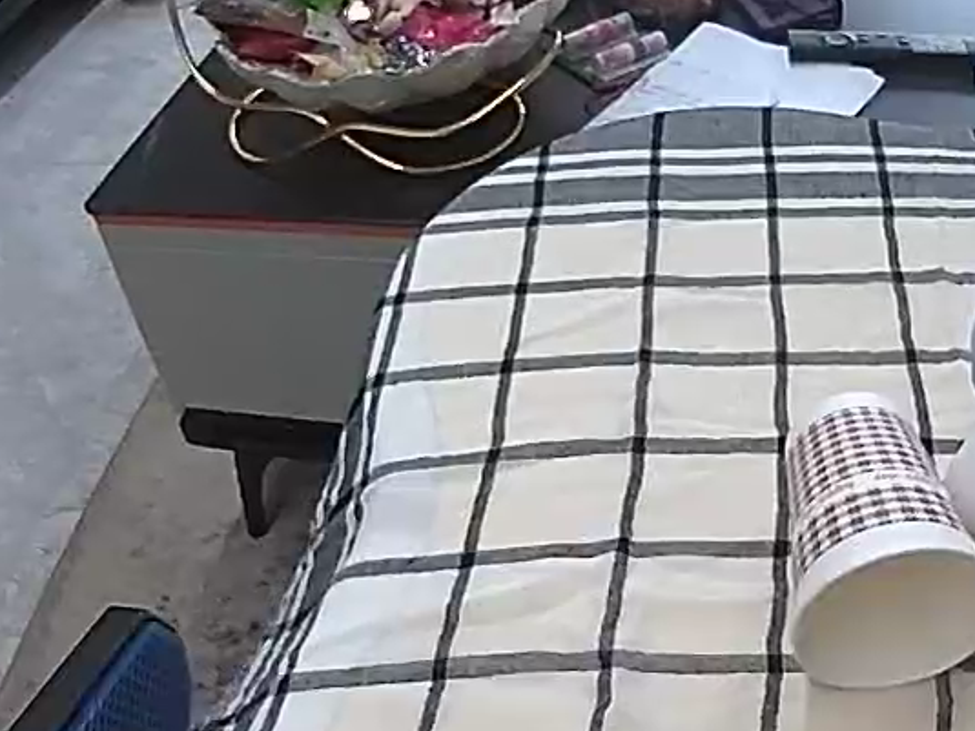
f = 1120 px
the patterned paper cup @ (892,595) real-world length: 98 millimeters
